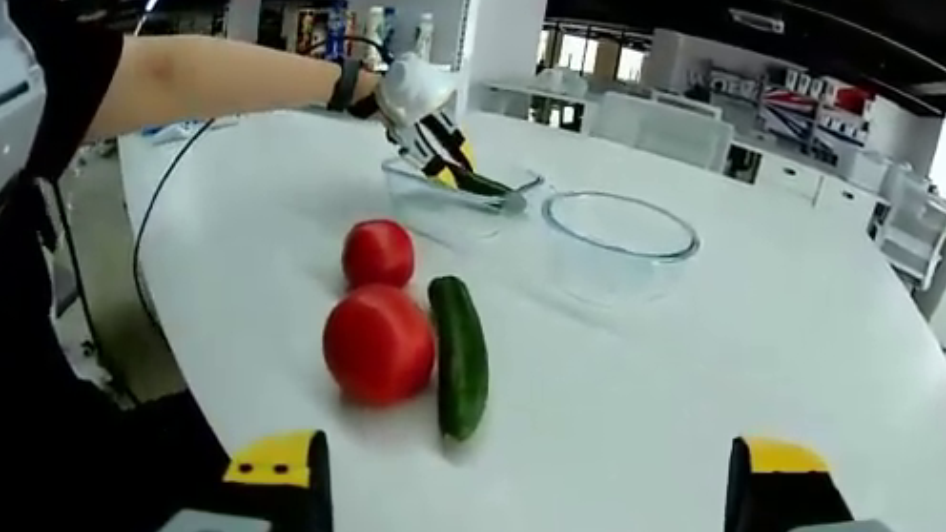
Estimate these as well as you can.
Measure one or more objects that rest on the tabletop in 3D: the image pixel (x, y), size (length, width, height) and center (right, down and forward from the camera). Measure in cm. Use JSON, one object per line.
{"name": "red tomato", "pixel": [378, 344], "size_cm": [6.1, 5.2, 6.8], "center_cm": [-6.0, 5.9, 24.6]}

